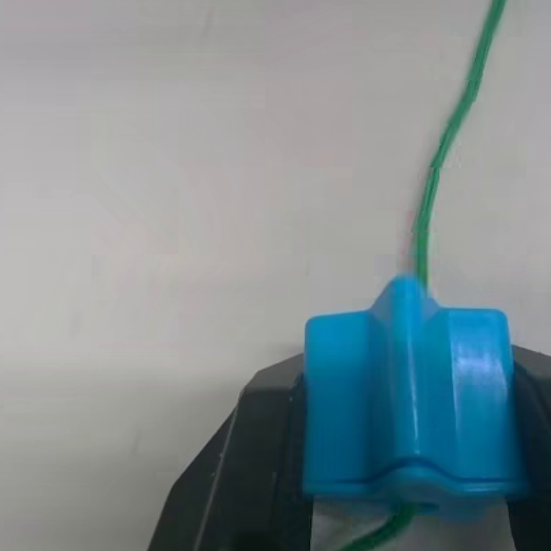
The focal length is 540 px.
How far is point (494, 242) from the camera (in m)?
0.12
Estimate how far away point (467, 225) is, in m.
0.12
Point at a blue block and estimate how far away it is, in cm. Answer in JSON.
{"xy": [411, 422], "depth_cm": 7.0}
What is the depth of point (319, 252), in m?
0.12
